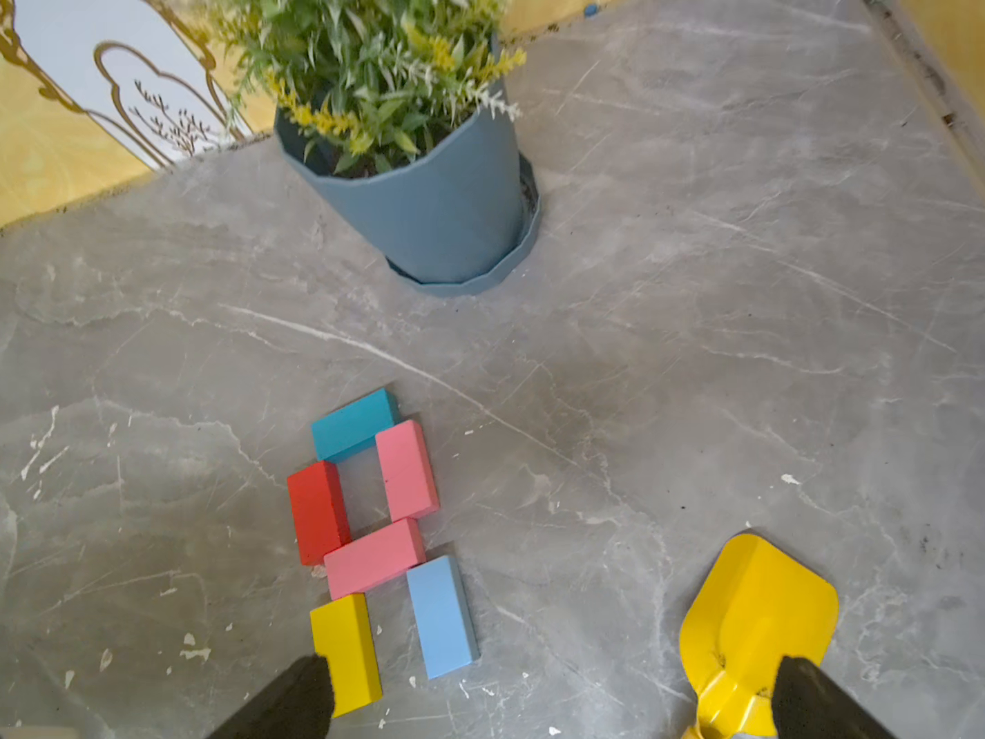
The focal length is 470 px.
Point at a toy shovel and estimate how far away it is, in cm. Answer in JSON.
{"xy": [758, 618], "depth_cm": 24.7}
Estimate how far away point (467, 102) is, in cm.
24.5
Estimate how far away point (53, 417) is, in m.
0.403
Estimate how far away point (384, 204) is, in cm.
26.1
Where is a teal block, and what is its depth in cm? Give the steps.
Position in the image: (354, 424)
Edges: (315, 448), (397, 407)
Apparent span = √((397 - 315)² + (448 - 407)²) = 92 px
Real span ≈ 6.5 cm
Distance = focal length × real span / apparent span = 470 × 6.5 / 92 = 33.2 cm
